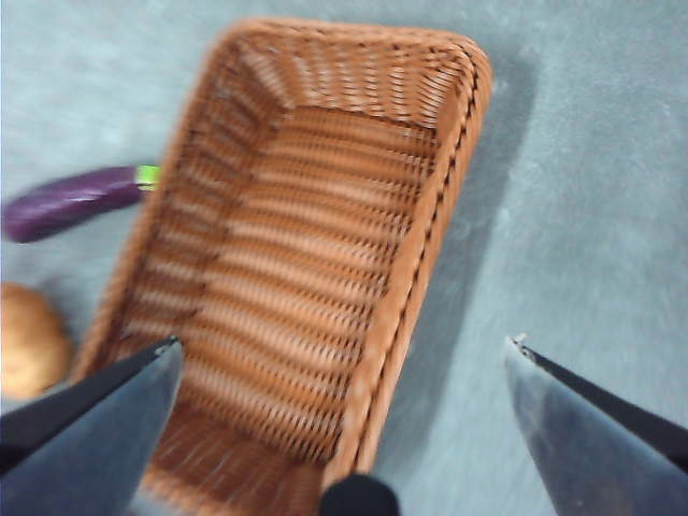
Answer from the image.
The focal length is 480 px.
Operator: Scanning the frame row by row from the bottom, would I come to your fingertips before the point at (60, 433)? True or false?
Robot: false
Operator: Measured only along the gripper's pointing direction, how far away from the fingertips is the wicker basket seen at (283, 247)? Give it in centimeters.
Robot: 20.0 centimeters
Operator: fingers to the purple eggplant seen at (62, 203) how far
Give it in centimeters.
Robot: 33.3 centimeters
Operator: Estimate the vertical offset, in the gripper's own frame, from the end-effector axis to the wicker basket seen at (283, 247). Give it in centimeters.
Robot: 4.3 centimeters down
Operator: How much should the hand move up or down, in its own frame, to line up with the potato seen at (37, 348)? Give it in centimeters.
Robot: 11.3 centimeters down
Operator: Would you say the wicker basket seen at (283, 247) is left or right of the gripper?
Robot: left
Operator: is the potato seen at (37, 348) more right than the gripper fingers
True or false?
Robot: false
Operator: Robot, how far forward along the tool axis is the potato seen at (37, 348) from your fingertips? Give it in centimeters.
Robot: 18.3 centimeters
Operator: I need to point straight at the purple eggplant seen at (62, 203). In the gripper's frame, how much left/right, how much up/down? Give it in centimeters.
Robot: 22.1 centimeters to the left; 2.5 centimeters down
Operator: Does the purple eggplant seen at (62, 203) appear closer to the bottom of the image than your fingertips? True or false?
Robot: false
